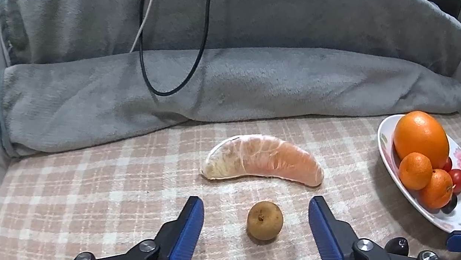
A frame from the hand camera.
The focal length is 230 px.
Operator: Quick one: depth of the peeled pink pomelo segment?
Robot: The scene depth at the peeled pink pomelo segment is 20.3 cm.
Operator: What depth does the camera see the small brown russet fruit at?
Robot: The distance between the camera and the small brown russet fruit comes out to 15.0 cm.
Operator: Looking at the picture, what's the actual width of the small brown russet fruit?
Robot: To grasp the small brown russet fruit, the gripper must open about 2.5 cm.
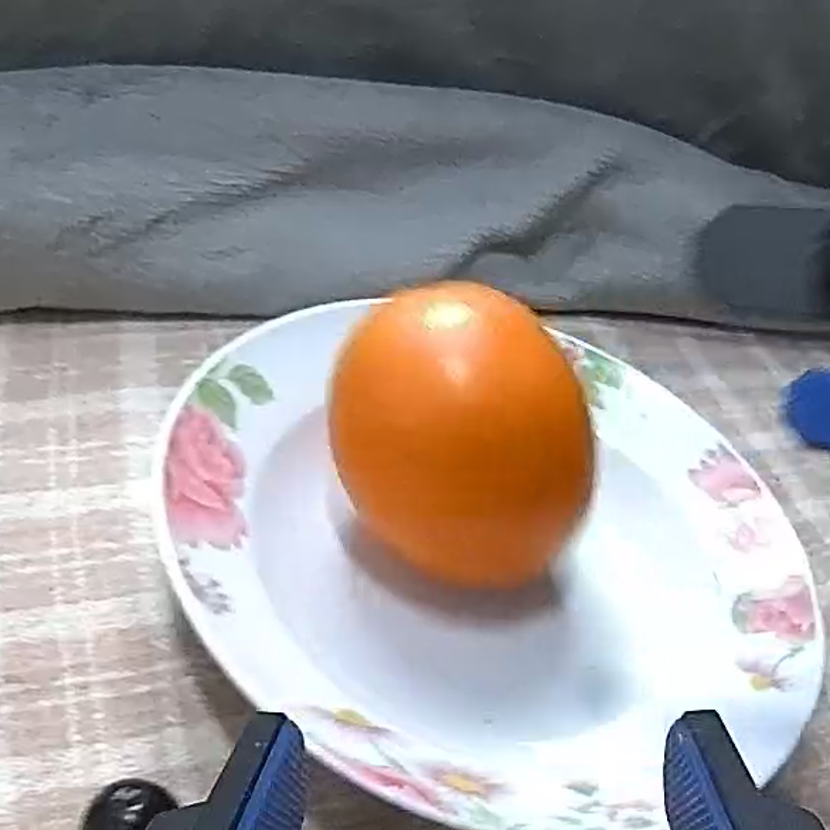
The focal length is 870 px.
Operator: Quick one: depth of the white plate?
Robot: The scene depth at the white plate is 20.9 cm.
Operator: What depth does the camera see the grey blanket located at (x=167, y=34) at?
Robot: The distance between the camera and the grey blanket comes out to 26.2 cm.
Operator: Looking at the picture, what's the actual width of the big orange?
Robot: To grasp the big orange, the gripper must open about 6.5 cm.
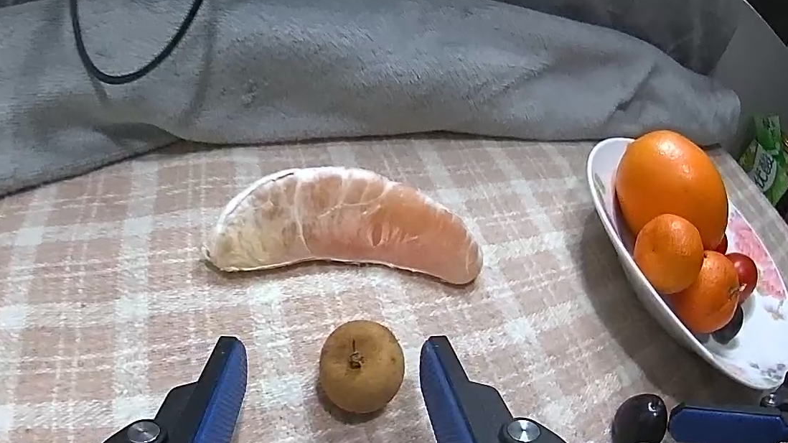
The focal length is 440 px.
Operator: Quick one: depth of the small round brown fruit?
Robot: The scene depth at the small round brown fruit is 12.1 cm.
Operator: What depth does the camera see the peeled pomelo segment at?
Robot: The distance between the camera and the peeled pomelo segment comes out to 17.0 cm.
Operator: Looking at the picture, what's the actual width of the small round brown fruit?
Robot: To grasp the small round brown fruit, the gripper must open about 2.5 cm.
